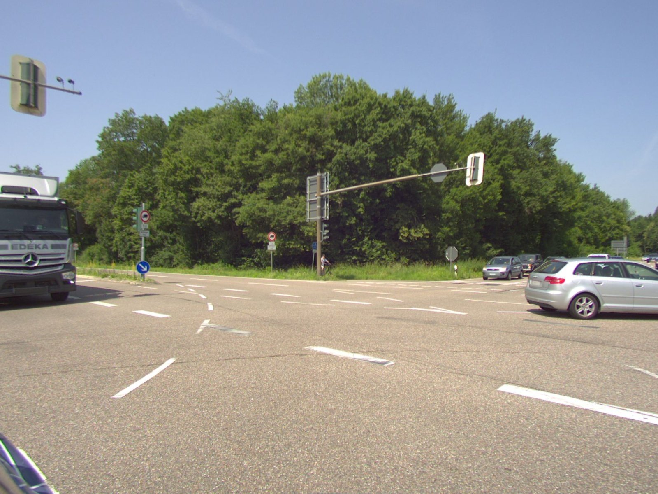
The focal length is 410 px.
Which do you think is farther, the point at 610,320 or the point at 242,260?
the point at 242,260

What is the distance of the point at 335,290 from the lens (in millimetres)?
17457

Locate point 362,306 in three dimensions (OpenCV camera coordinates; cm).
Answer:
(96, 162, 1153)

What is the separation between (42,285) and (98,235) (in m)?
50.7

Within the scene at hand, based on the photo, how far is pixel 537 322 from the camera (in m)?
8.90

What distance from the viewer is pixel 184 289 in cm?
1676

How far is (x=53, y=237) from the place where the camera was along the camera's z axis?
472 inches

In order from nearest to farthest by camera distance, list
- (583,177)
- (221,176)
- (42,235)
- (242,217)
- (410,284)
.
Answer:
1. (42,235)
2. (410,284)
3. (242,217)
4. (221,176)
5. (583,177)

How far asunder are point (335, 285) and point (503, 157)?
32.4 metres

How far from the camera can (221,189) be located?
3823 cm

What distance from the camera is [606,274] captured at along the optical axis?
9579 millimetres

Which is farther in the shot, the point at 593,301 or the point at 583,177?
the point at 583,177

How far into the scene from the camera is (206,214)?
38252 millimetres

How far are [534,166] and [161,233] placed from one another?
46.1 metres

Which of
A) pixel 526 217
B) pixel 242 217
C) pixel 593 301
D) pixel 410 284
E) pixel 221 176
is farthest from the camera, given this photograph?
pixel 526 217

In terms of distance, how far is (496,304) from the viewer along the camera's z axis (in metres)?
12.5

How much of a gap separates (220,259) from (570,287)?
37.7m

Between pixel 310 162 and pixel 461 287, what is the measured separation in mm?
18601

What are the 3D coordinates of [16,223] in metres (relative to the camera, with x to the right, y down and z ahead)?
(-9.72, -0.72, 12.80)

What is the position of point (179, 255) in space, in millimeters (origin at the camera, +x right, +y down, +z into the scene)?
(-15645, 894, 43145)

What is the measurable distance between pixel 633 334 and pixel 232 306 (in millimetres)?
8796

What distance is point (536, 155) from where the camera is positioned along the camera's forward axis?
51.3m

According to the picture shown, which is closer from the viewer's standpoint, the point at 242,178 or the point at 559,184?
the point at 242,178
